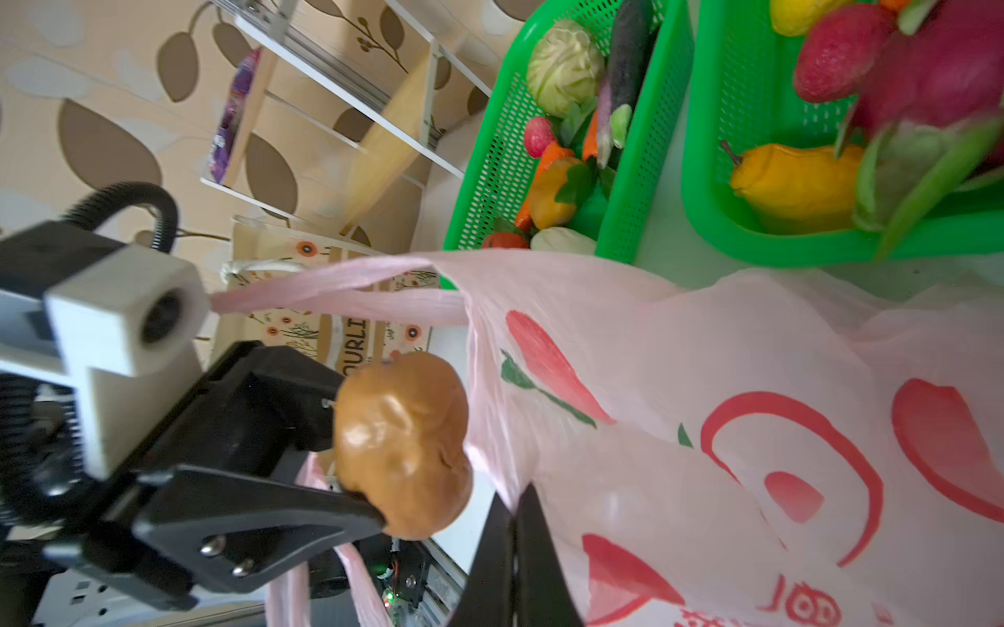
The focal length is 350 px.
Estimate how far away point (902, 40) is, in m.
0.180
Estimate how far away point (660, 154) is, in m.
0.334
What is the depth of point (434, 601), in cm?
44.0
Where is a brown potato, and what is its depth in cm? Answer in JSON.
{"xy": [402, 462], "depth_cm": 13.0}
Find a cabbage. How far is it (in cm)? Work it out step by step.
Location: (566, 61)
Edges: (541, 39), (586, 99)
Span in pixels = √((586 - 541)² + (99 - 39)²) = 75 px
True span ≈ 8.4 cm
Distance from the camera = focal length × true span / span in pixels = 350 × 8.4 / 75 = 39.2 cm
